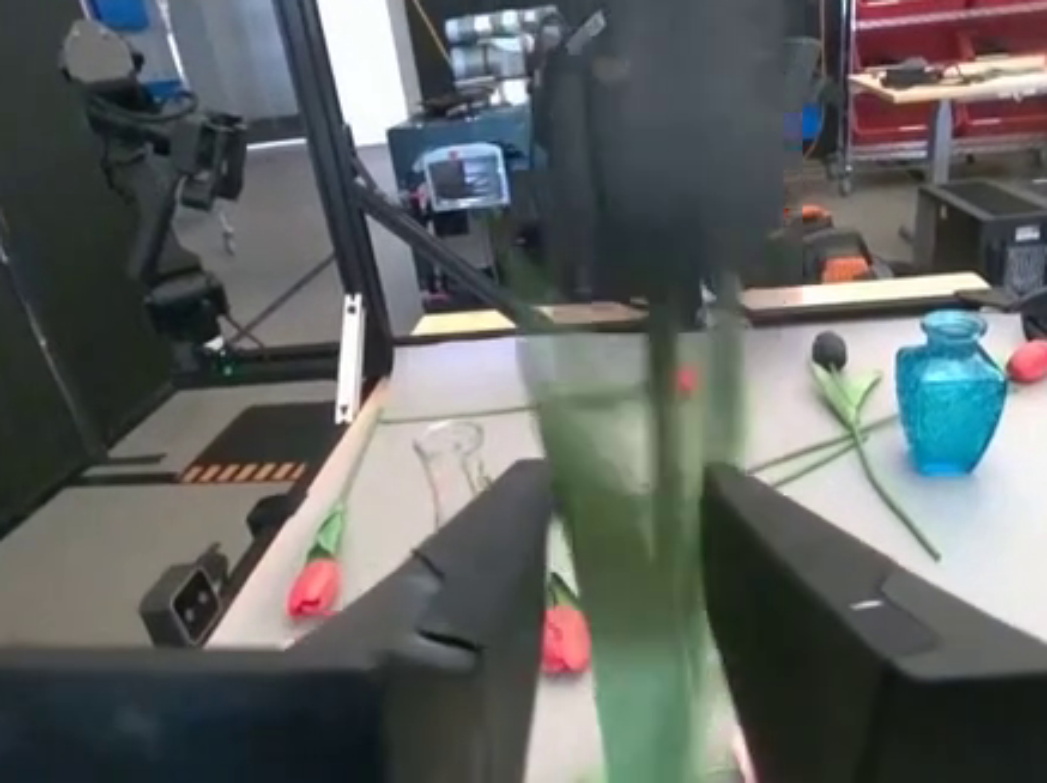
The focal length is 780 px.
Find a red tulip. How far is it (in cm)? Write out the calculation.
Position in the image: (566, 635)
Opposite edges: (566, 607), (566, 671)
Span in pixels = 671 − 607 = 64 px
Real span ≈ 4.1 cm
Depth = focal length × real span / span in pixels = 780 × 4.1 / 64 = 50.0 cm
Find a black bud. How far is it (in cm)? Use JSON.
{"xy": [827, 353], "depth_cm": 79.1}
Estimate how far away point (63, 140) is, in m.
2.53
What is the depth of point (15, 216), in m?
2.35
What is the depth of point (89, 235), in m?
2.63
